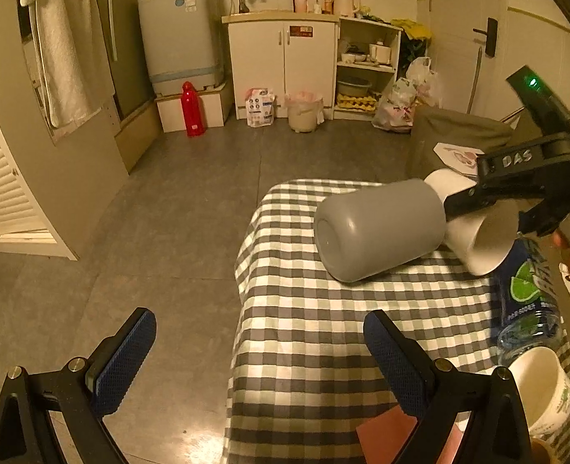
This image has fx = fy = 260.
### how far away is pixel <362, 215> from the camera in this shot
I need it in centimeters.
Around 17.1 centimeters.

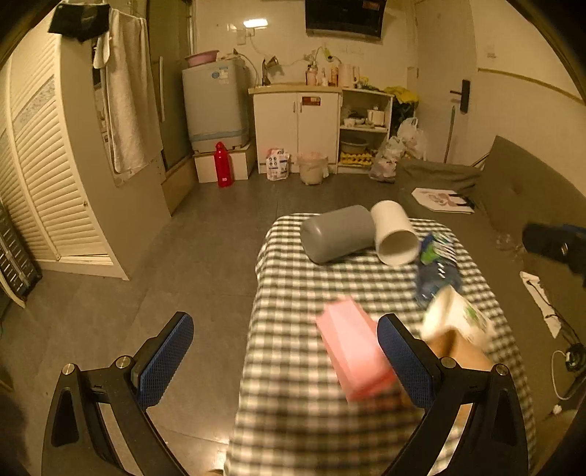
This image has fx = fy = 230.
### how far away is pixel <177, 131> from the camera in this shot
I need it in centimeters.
Around 145.6 centimeters.

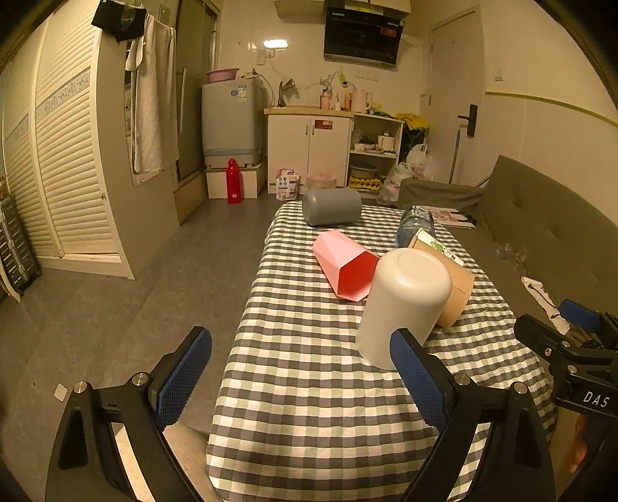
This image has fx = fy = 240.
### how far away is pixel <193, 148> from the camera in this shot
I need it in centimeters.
Around 163.1 centimeters.

